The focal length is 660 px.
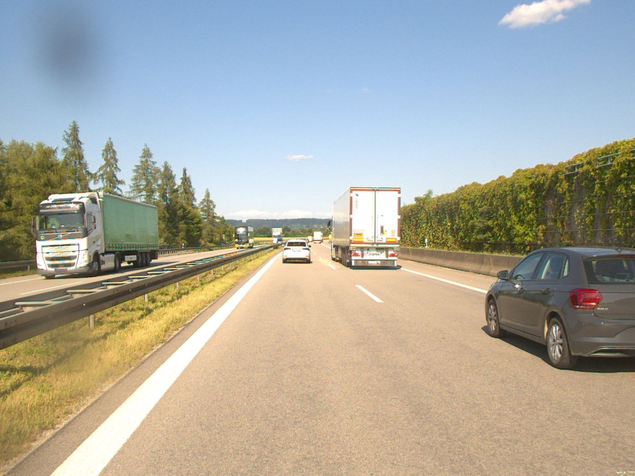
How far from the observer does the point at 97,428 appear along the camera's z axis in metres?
5.24

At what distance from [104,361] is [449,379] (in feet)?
13.1

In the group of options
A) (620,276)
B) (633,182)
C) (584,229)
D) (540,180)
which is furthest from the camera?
(540,180)

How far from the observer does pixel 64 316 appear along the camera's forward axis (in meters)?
8.13

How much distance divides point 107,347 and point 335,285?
1344 cm

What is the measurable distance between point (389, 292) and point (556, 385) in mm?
11874

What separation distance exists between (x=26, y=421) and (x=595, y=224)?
22.0 meters

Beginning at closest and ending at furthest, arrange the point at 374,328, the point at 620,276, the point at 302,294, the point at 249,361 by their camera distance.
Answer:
the point at 620,276 → the point at 249,361 → the point at 374,328 → the point at 302,294

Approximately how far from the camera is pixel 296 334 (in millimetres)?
10428

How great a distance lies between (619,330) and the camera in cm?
671

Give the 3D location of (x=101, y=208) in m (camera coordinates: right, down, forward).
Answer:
(-10.86, -1.41, 32.86)

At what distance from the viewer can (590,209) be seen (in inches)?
930

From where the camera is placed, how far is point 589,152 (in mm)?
23348

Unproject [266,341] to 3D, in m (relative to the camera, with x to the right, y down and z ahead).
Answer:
(-0.76, 1.47, 9.80)

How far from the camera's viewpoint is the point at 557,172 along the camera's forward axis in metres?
25.8

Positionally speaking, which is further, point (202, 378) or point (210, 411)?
point (202, 378)

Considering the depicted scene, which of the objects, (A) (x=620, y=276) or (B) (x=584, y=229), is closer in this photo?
(A) (x=620, y=276)

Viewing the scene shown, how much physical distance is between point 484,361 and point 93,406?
4800 mm

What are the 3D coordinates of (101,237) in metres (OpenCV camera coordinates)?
(-10.71, -0.02, 32.41)

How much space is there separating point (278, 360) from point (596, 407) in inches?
149

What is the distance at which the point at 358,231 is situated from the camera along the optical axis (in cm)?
3302

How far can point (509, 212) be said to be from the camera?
31.7 metres
